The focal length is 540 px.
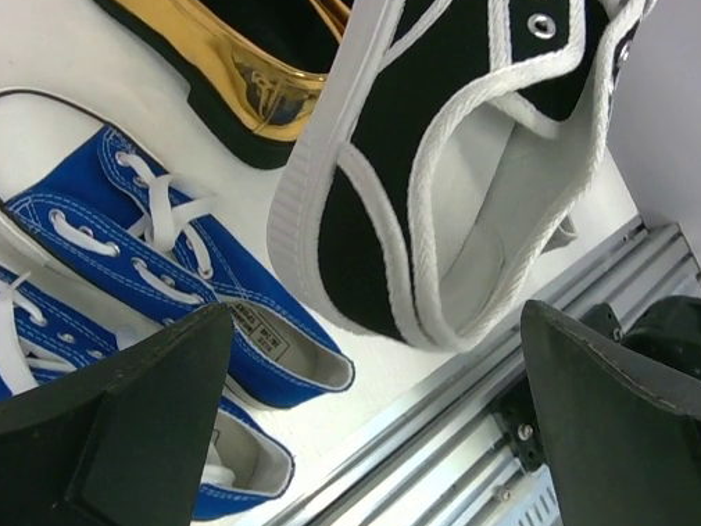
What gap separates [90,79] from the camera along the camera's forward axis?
13.78 inches

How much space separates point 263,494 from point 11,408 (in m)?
0.209

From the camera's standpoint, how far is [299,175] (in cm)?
19.0

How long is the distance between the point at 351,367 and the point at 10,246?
203 millimetres

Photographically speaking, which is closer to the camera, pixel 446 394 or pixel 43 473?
pixel 43 473

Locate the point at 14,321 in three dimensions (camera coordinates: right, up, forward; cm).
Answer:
(-15.1, -2.6, 24.9)

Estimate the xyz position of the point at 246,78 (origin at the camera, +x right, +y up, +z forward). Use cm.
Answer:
(-6.5, 11.6, 33.8)

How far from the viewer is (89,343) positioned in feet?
0.871

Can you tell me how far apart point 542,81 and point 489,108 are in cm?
1.9

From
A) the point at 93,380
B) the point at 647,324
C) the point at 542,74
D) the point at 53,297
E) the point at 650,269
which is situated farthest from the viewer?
the point at 650,269

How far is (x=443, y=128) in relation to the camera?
154mm

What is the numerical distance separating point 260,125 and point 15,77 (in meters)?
0.147

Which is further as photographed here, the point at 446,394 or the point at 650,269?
the point at 650,269

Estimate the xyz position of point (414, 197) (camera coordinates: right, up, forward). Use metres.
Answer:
(0.019, 0.019, 0.157)

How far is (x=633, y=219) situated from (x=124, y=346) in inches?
23.54

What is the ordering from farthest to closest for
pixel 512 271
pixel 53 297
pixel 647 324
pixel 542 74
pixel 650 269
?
1. pixel 650 269
2. pixel 647 324
3. pixel 53 297
4. pixel 512 271
5. pixel 542 74

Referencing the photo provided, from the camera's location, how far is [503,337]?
1.618ft

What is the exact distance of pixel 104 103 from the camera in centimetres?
35.1

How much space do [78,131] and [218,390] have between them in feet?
0.737

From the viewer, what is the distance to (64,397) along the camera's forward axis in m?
0.086

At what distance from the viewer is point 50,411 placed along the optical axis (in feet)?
0.258

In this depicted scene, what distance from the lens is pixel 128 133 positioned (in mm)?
330

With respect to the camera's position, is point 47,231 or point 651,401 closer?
point 651,401
